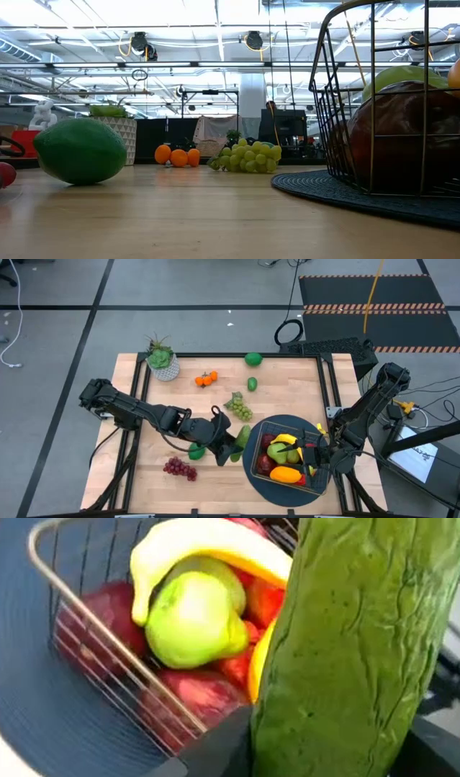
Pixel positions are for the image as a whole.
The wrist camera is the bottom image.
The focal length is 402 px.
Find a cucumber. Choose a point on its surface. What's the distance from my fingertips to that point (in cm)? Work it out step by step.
Where the fingertips would meet: pixel (318, 726), depth ≈ 11.0 cm
Cucumber: pixel (371, 616), depth ≈ 7.5 cm
Forward = object depth - fingertip depth = 7.5 - 11.0 = -3.5 cm
Right of the fingertips ≈ 0.7 cm
Down from the fingertips ≈ -2.7 cm
Straight-line distance = √(forward² + right² + down²) = √((-3.5)² + 0.7² + (-2.7)²) = 4.5 cm
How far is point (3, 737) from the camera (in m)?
0.285
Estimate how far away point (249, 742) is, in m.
0.090
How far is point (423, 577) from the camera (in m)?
0.072
